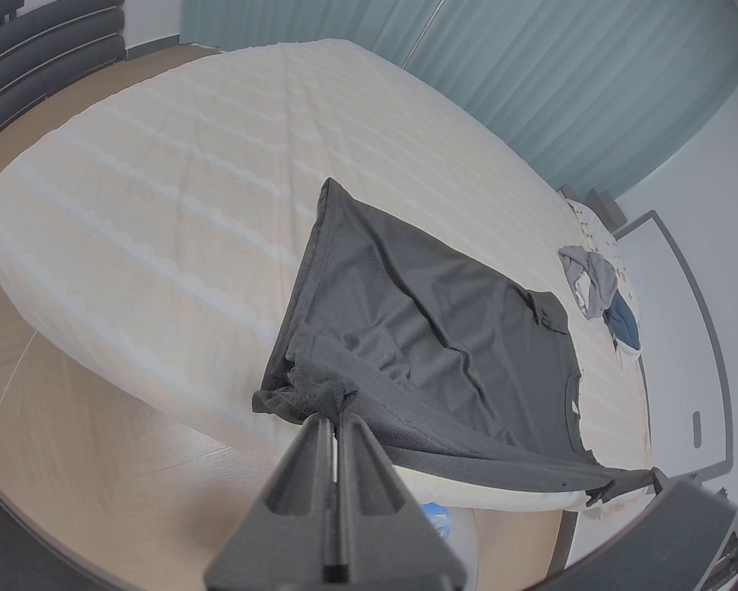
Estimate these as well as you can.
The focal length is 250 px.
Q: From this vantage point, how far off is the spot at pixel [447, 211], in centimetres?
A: ~44.4 cm.
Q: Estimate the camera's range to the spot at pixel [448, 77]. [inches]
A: ~42.3 in.
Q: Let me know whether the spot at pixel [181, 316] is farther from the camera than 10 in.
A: Nope.
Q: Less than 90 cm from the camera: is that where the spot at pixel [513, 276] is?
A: Yep.
